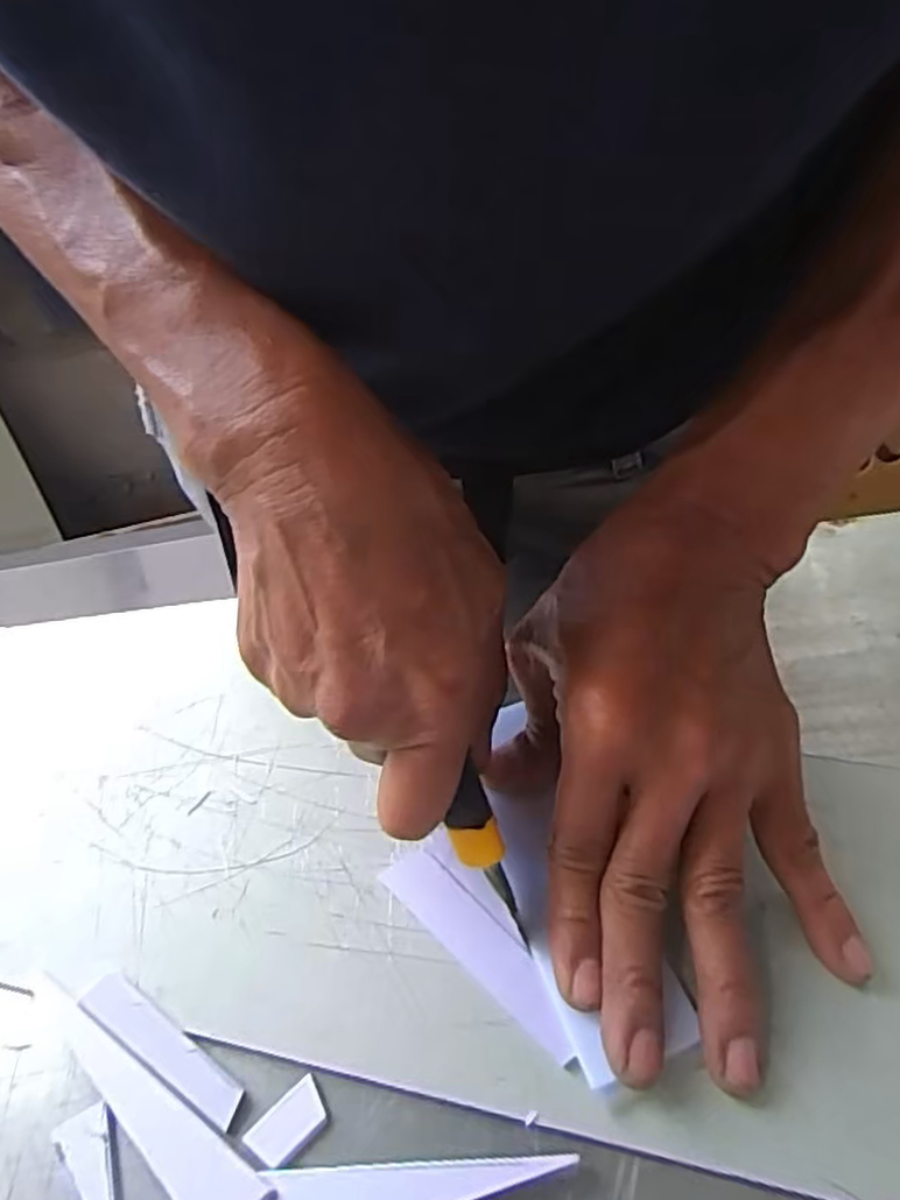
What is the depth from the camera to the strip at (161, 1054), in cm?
25.4
